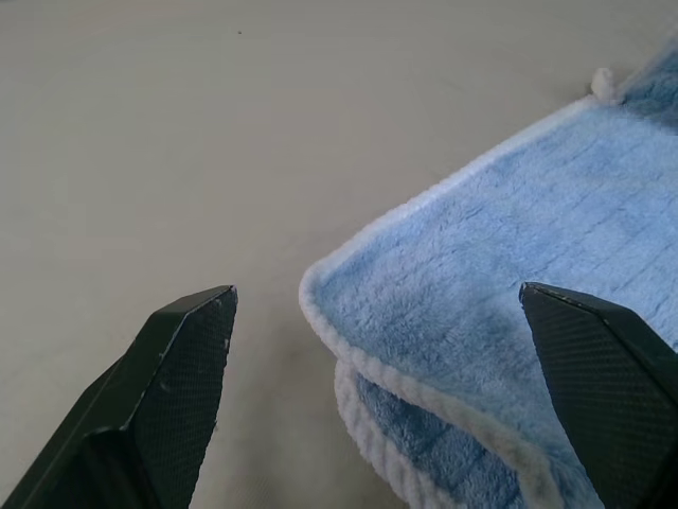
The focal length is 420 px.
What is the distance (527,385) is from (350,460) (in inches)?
1.94

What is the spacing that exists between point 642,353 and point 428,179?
4.74 inches

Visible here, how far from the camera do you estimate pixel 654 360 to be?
6.3 cm

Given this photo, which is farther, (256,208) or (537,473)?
(256,208)

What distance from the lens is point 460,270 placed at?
0.428 ft

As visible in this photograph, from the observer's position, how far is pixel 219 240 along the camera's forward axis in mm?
158

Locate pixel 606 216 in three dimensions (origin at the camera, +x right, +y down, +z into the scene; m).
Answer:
(0.095, -0.014, 0.147)

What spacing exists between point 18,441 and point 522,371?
14.0cm

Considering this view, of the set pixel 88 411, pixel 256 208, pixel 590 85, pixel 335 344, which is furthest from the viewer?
pixel 590 85

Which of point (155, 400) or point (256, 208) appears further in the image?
point (256, 208)

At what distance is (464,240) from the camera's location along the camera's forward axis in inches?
5.57

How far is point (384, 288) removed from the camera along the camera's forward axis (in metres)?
0.13

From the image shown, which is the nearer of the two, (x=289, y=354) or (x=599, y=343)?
(x=599, y=343)

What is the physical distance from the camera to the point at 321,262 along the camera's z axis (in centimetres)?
13.8

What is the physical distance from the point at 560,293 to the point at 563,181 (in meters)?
0.09

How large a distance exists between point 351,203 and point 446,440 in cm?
9.6

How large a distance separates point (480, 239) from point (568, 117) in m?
0.10

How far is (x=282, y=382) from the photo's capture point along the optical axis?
120 millimetres

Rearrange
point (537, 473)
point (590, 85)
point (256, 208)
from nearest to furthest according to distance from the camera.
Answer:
point (537, 473), point (256, 208), point (590, 85)

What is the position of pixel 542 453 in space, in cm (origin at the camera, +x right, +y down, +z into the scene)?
(4.4, 4.3, 8.9)

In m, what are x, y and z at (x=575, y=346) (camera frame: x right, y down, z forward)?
(0.046, 0.017, 0.080)

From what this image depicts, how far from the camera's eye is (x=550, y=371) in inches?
3.43

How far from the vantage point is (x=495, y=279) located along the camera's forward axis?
0.430 ft
